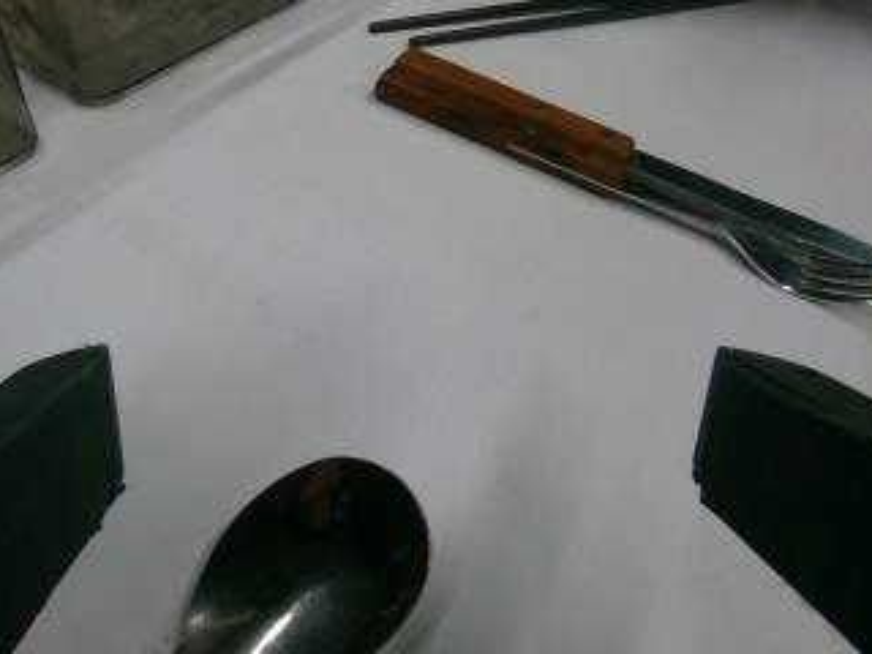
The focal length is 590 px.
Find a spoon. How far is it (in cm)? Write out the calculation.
Position in the image: (303, 559)
Endpoints: (208, 555), (426, 555)
Span in pixels = 426 - 208 = 218 px
Physical span ~ 4.1 cm
Depth = focal length * physical span / span in pixels = 590 * 4.1 / 218 = 11.1 cm
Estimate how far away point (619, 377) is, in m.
0.16
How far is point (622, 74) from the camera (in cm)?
27.3
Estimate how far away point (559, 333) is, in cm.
17.1
